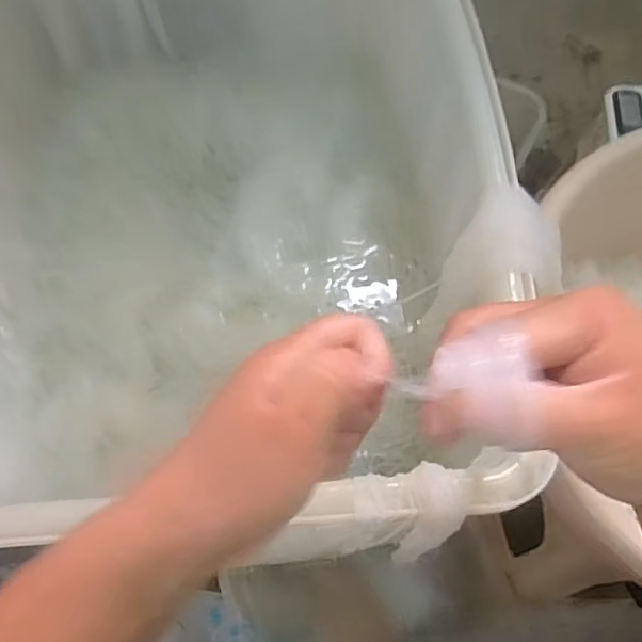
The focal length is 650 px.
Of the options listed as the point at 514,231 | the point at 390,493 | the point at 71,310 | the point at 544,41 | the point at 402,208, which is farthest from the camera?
the point at 544,41

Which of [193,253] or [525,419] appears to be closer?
[525,419]

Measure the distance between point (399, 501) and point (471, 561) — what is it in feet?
1.481

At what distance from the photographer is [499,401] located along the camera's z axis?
208mm

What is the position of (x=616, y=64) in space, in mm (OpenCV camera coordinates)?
(603, -512, 1460)

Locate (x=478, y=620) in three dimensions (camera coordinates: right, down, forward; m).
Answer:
(0.199, 0.380, 0.782)

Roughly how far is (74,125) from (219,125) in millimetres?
186

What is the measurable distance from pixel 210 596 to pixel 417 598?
0.918 feet

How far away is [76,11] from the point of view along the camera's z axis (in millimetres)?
835

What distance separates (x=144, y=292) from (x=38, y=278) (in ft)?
0.394

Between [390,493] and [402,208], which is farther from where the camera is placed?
[402,208]

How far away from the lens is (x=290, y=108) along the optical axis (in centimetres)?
84.3

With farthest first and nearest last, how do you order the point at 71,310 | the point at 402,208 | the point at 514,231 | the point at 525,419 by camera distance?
the point at 402,208 > the point at 71,310 > the point at 514,231 > the point at 525,419

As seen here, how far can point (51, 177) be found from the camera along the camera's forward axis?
788 millimetres

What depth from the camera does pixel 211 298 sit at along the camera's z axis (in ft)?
2.325

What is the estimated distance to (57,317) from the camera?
69.2 centimetres

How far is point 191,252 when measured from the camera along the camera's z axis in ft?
2.438

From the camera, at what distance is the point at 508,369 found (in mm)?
211

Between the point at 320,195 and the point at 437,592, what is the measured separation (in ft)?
1.706

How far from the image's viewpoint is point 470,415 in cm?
20.8

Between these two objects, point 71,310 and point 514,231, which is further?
point 71,310

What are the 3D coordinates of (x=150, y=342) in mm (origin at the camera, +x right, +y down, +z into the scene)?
(-181, 26, 678)

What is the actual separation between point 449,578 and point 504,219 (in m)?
0.495
